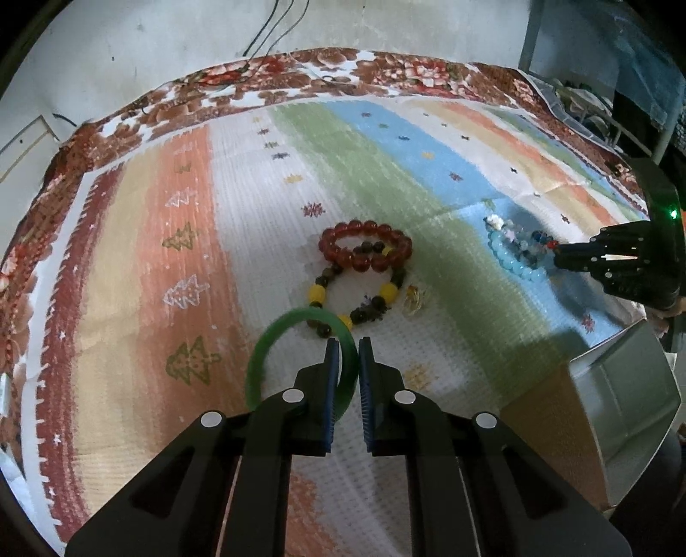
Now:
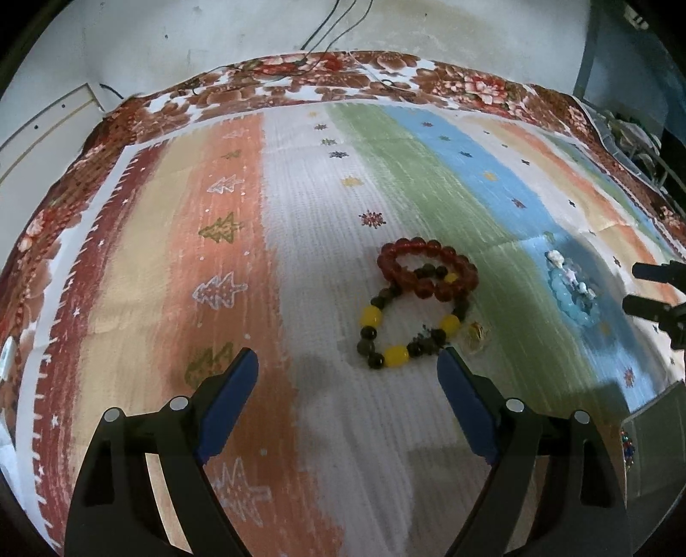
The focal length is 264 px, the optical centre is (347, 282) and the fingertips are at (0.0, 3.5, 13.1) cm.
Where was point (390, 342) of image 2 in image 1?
[335, 313]
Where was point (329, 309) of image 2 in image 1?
[280, 293]
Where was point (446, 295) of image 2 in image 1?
[382, 266]
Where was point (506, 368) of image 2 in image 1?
[450, 324]
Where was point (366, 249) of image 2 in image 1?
[309, 237]
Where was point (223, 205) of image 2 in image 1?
[180, 216]
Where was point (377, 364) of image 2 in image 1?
[325, 334]
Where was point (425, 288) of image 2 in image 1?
[362, 263]
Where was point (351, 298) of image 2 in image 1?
[298, 281]
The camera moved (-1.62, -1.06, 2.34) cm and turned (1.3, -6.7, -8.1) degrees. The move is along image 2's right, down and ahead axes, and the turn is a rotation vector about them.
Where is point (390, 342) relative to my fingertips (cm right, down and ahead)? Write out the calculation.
Same point in image 1: (335, 313)
Lens distortion: small
Corrected for the turn = (335, 313) rotated by (-1.3, 6.7, 8.1) degrees = (361, 319)
Parallax in x = 361 − 390 = -29 px
Pixels from centre = 361 − 347 = 14 px
Depth = (focal length × move right − pixels from centre × move ahead) / parallax = (264 × (-1.62) − 14 × 2.34) / (-29) = (-427.68 − 32.76) / (-29) = -460.44 / (-29) = 15.9 cm
Right of the camera = (x − centre x) × depth / focal length = (390 − 347) × 15.9 / 264 = 2.6 cm
Down from the camera = (y − centre y) × depth / focal length = (342 − 282) × 15.9 / 264 = 3.6 cm
Offset = (right, down, depth) − fingertips = (2.6, 3.6, 15.9) − (0.0, 3.5, 13.1) = (2.6, 0.1, 2.8) cm
Between the fingers? no
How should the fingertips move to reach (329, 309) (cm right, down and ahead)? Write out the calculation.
Same point in image 1: (280, 293)
Lens distortion: too large to triangulate
Depth ≈ 17.1 cm
Right of the camera = (x − centre x) × depth / focal length = (329 − 347) × 17.1 / 264 = -1.2 cm
Down from the camera = (y − centre y) × depth / focal length = (309 − 282) × 17.1 / 264 = 1.7 cm
Offset = (right, down, depth) − fingertips = (-1.2, 1.7, 17.1) − (0.0, 3.5, 13.1) = (-1.2, -1.8, 4.0) cm
Between the fingers? no
